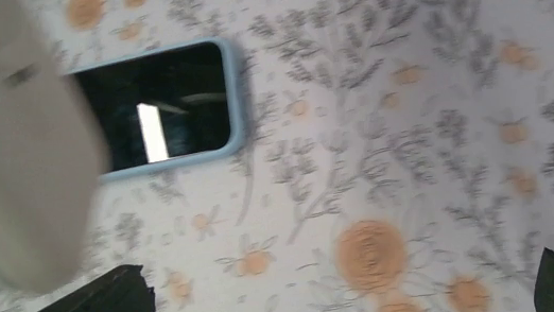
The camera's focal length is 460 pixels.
Q: If a spotlight crossed the photo starting at the right edge, would it light the phone before or after lighting the centre?
A: After.
Q: To push the phone off the nearer of the photo's left and right edges, which side of it do I poke, right or left?
A: Right.
